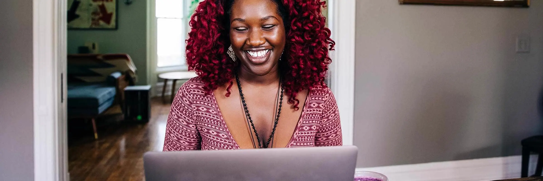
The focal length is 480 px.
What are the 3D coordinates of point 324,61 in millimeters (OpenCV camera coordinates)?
(139, -77, 1270)

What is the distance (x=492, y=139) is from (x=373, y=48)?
40.4 inches

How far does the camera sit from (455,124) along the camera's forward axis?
2.95 metres

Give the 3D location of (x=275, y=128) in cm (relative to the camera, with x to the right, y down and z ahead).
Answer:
(1, 10, 124)

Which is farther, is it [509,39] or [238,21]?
[509,39]

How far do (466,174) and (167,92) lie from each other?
582 cm

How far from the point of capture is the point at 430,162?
2947 mm

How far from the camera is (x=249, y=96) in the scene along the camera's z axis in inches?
49.4

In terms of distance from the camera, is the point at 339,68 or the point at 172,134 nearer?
the point at 172,134

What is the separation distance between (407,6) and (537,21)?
88 centimetres

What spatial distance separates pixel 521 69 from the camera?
9.80 ft

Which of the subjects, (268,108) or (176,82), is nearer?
(268,108)

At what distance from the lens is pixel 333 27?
2688 mm

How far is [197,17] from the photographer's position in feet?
3.96

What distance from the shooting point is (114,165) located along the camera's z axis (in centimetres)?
368

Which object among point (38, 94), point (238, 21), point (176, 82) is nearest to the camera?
point (238, 21)

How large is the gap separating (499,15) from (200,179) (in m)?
2.66

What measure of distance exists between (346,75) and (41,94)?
1.61 meters

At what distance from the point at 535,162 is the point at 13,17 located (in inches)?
126

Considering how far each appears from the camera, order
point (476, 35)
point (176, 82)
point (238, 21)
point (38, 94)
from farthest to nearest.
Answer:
point (176, 82)
point (476, 35)
point (38, 94)
point (238, 21)

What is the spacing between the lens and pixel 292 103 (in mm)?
1265

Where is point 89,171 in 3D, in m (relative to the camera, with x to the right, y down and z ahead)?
(-1.32, 0.59, 3.50)

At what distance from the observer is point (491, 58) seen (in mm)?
2936
